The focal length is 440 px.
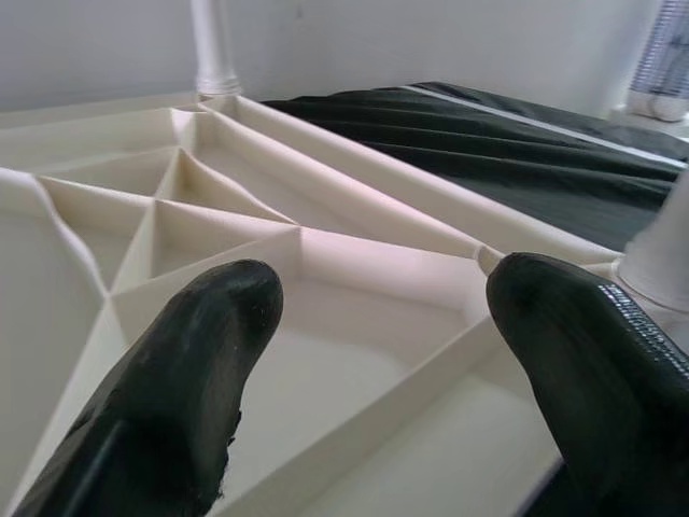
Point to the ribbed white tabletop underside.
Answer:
(215, 215)

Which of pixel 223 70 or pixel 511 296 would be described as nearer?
pixel 511 296

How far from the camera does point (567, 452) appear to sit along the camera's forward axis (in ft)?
0.249

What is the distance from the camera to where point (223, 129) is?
473 mm

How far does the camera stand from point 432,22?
80.4cm

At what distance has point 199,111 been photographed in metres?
0.494

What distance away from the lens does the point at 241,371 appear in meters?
0.085

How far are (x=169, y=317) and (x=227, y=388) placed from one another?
0.017m

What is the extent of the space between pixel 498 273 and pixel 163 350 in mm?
73

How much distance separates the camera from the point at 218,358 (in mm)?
68

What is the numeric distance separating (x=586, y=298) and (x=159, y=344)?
0.222 ft

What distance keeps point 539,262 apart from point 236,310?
6.1 cm

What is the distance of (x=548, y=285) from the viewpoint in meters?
0.080

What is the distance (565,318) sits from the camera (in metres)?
0.073

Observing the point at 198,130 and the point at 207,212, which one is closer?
the point at 207,212

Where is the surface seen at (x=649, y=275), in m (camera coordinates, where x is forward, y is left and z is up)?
(0.217, -0.150, -0.009)

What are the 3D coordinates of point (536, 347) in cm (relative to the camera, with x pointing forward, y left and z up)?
(8.3, -3.6, -1.7)

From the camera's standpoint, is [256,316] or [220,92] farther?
[220,92]
